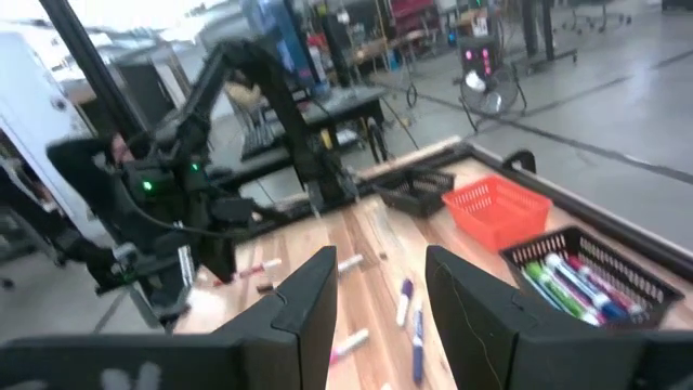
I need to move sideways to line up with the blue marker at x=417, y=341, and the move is 0.08m to the right.
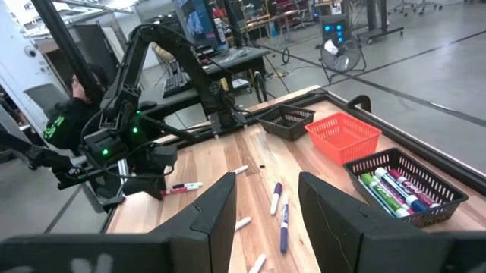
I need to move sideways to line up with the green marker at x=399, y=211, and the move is 0.23m to the right.
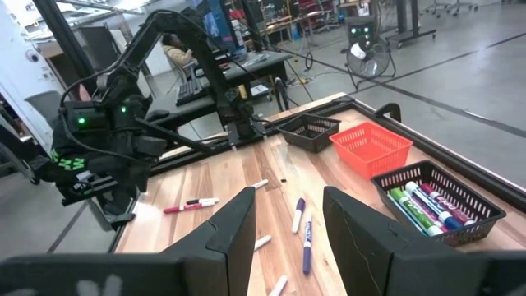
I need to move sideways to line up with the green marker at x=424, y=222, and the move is 0.23m to the right.
